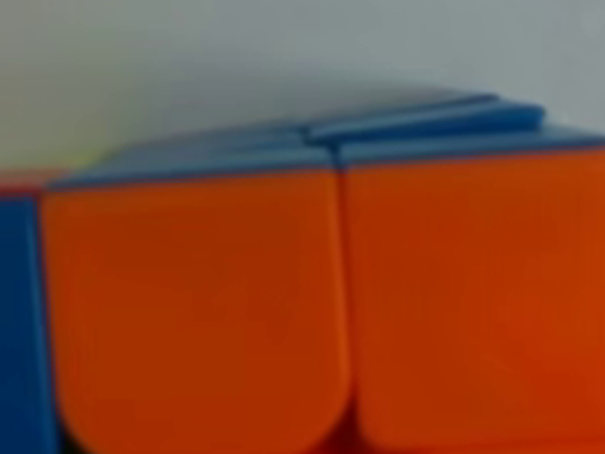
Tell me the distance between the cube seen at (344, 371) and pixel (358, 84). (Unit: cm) That's roughly 5.6 centimeters.
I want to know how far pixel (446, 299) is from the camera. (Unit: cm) About 8.9 centimeters.
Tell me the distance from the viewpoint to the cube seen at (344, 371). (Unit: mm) That's 89 millimeters.
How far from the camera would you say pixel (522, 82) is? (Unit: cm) 14.1 centimeters or so.
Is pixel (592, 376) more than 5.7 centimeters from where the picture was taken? yep
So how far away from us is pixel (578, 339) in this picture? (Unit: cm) 8.9 centimeters.
